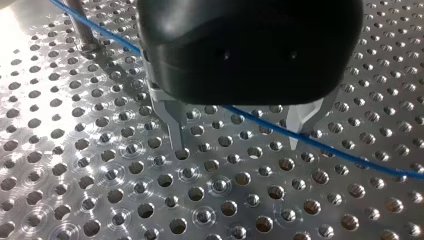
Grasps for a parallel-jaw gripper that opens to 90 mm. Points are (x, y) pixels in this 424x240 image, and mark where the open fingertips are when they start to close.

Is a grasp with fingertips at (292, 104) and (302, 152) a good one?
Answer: No

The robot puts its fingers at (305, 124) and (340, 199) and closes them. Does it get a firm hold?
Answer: Yes

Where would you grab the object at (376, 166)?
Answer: [[322, 131], [341, 187]]

